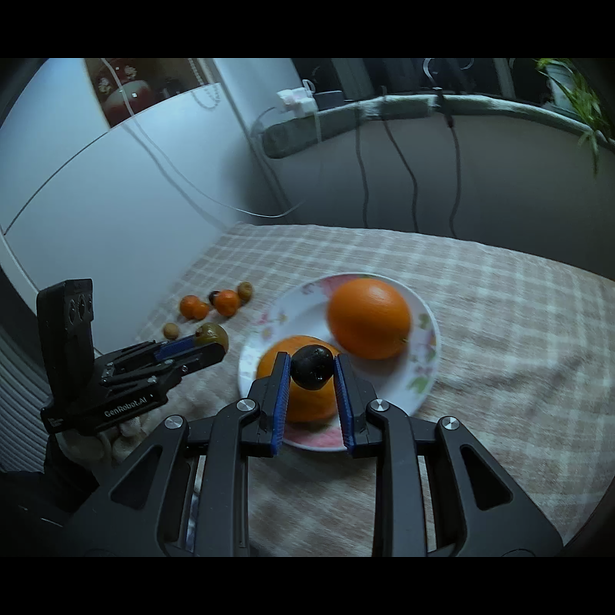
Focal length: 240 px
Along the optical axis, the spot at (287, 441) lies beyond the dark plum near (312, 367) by 31 millimeters.
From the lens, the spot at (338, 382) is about 99 millimeters away.
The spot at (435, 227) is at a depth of 407 millimeters.
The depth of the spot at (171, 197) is 428 millimeters.
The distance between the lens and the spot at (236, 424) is 67 millimeters.
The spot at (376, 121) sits 317 millimeters from the camera.
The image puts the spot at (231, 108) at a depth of 445 millimeters.
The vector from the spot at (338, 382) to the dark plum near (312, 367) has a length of 21 millimeters.
